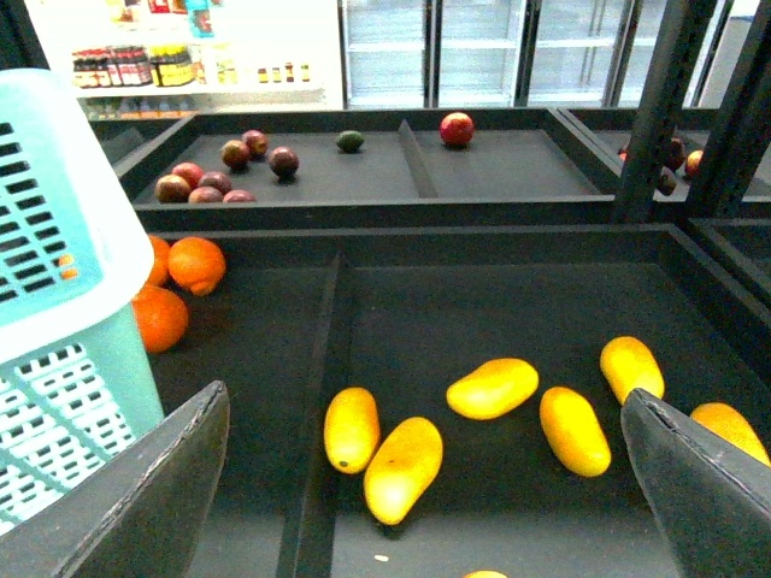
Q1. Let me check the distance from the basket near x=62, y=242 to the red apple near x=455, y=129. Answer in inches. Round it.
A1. Best guess: 47 inches.

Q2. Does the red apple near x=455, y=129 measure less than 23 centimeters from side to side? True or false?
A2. True.

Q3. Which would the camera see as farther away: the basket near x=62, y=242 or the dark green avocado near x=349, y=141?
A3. The dark green avocado is more distant.

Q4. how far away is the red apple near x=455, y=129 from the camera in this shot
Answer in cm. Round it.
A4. I'd estimate 142 centimeters.

